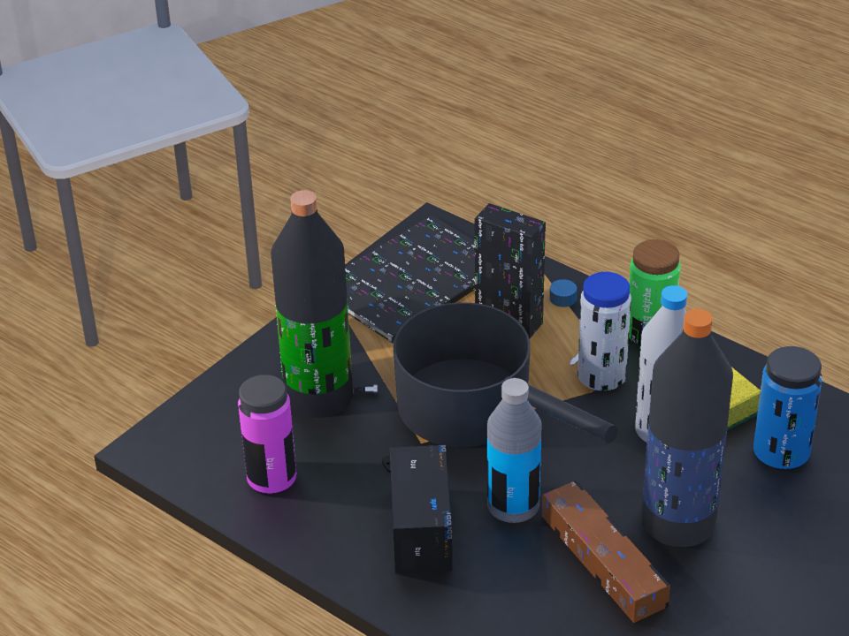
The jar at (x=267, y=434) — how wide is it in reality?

0.06 metres

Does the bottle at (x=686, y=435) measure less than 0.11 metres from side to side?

yes

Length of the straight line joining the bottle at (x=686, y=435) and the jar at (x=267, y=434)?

0.49 metres

